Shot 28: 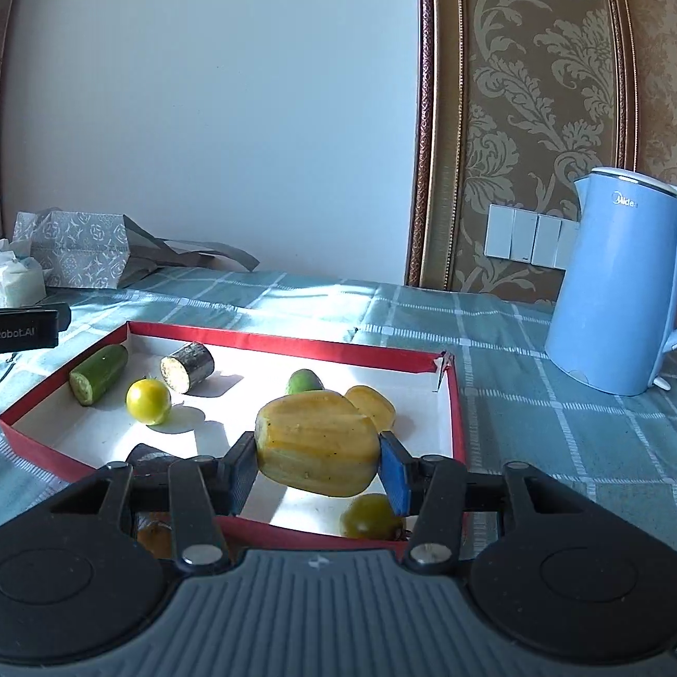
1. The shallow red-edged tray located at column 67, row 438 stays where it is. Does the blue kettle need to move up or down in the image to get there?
Down.
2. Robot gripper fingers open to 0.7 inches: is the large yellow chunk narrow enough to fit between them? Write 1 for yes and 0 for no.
0
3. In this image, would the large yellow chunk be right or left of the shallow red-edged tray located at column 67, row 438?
Right.
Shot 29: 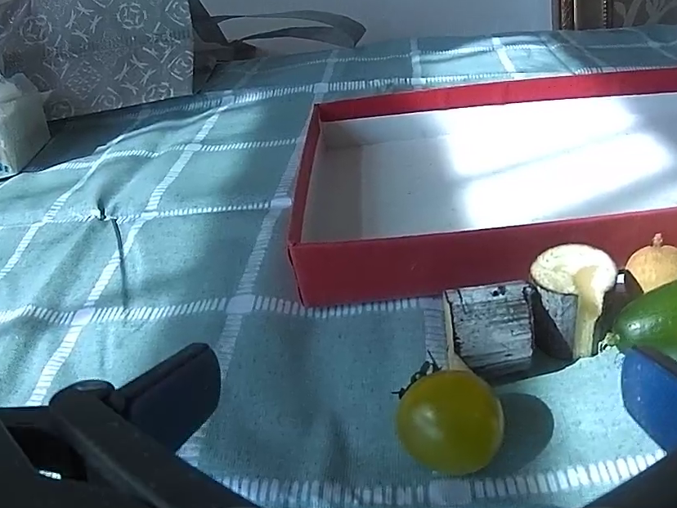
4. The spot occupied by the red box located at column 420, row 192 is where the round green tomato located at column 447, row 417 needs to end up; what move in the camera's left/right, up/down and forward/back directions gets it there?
Left: 0.3 inches, then up: 2.8 inches, then forward: 7.0 inches.
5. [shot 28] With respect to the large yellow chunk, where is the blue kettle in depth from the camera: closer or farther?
Farther.
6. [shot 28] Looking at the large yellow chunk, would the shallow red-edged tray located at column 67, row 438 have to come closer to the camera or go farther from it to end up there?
Closer.
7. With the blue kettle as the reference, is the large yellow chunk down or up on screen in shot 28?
Down.
